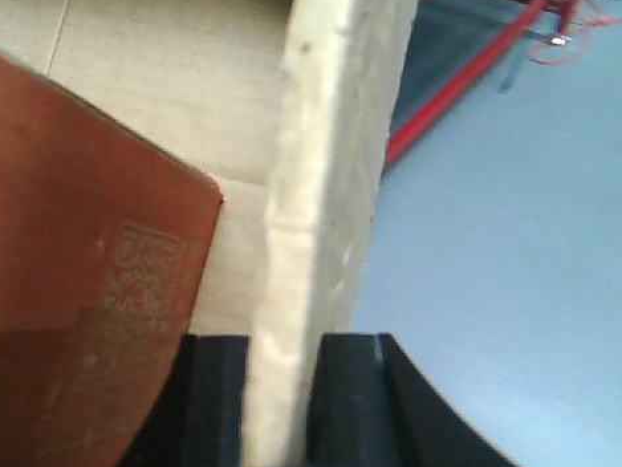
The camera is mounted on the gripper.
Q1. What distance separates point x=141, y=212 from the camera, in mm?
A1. Roughly 210 mm from the viewpoint.

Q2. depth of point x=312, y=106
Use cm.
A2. Depth: 9.6 cm.

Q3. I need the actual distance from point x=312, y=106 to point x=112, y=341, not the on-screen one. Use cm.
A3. Best guess: 14.5 cm.

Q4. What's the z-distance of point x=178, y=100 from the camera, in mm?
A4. It's 281 mm away.

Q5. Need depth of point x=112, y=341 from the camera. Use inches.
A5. Approximately 8.4 in.

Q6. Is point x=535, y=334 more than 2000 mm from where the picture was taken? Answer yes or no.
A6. No

